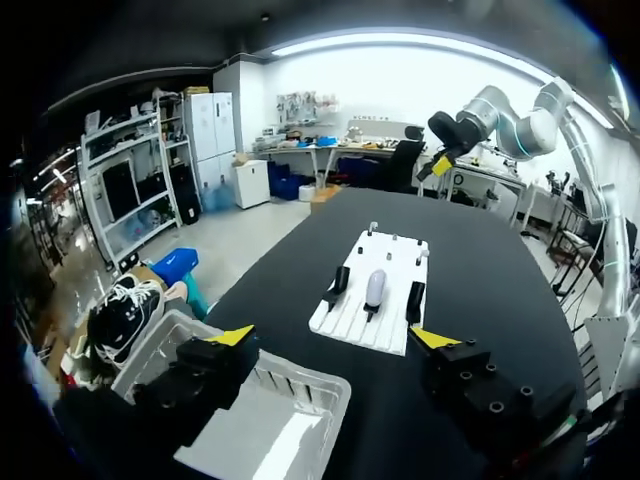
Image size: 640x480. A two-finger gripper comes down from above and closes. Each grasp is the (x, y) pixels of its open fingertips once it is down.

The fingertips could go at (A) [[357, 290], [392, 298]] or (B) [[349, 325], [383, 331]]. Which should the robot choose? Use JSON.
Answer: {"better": "A", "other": "misses"}

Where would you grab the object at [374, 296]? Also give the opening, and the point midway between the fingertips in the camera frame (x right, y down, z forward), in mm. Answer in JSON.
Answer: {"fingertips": [[359, 292], [389, 299]], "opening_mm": 44, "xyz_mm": [56, 63, 289]}

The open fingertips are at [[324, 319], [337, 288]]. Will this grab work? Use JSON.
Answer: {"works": false, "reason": "finger_hits_object"}

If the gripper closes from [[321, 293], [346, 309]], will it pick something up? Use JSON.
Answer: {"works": true}

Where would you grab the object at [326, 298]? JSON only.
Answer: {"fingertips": [[326, 289], [350, 296]]}

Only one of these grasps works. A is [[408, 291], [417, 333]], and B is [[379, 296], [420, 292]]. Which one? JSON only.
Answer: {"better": "A", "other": "blocked"}

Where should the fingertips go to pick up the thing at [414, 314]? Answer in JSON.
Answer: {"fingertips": [[398, 308], [425, 314]]}

